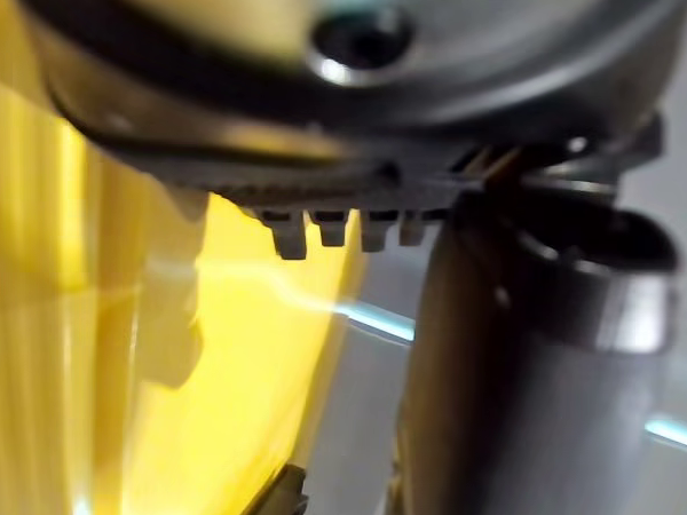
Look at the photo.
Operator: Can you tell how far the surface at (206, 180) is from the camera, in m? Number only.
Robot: 0.065
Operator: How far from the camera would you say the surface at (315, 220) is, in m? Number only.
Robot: 0.112
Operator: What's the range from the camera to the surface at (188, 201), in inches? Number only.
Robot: 4.4
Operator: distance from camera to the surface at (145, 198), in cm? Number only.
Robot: 9.7
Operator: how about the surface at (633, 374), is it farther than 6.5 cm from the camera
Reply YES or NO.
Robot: NO
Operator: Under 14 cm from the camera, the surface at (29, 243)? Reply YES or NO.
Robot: YES
